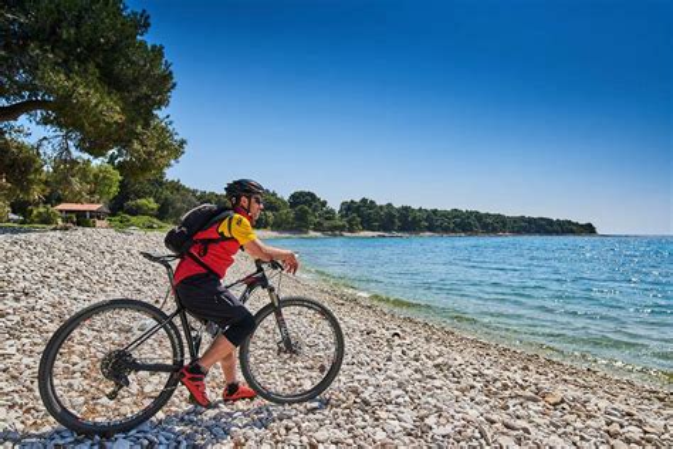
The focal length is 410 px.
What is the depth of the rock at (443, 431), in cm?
450.4
